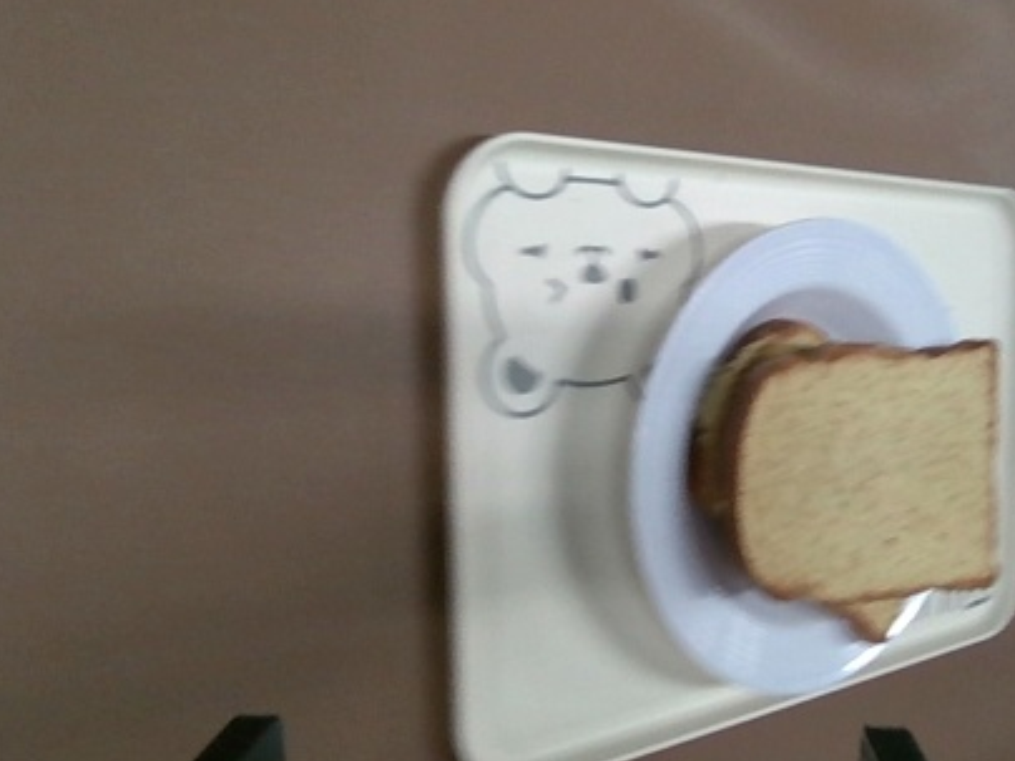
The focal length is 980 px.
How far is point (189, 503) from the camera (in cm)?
32.7
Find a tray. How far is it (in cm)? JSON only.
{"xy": [581, 242], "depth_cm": 41.0}
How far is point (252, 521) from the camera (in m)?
0.340
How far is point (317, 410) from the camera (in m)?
0.350
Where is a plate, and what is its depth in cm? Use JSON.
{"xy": [832, 275], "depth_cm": 47.3}
